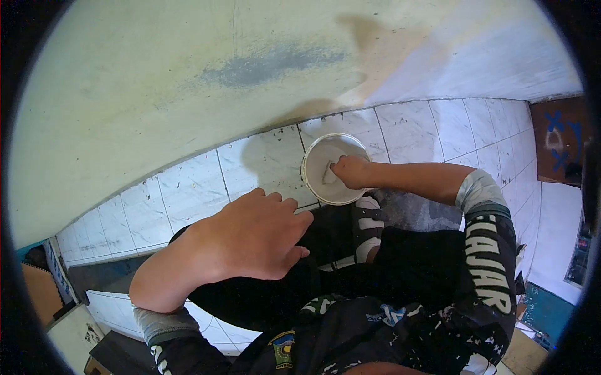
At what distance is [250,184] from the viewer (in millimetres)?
648

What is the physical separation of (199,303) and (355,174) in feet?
1.34

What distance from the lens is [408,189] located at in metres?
0.32

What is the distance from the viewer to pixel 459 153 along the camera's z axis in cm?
70.5

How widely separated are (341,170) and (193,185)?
534mm

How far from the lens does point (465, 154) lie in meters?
0.71

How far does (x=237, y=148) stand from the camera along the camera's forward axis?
24.97 inches

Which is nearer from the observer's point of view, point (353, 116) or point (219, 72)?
point (219, 72)

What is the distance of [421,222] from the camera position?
66.5 cm

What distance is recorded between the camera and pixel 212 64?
0.637ft

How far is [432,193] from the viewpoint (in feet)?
0.90

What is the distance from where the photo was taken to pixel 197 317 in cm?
68.0

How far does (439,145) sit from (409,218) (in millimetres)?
372

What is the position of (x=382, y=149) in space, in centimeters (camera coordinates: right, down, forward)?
(29.0, -13.8, 66.5)

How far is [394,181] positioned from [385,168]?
33mm

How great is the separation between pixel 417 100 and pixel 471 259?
2.488 ft

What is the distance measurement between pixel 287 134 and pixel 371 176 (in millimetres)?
361

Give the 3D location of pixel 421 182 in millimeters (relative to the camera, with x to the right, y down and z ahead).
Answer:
(202, -7, 291)

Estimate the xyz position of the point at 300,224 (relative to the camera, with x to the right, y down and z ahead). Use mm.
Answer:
(-4, 40, 202)
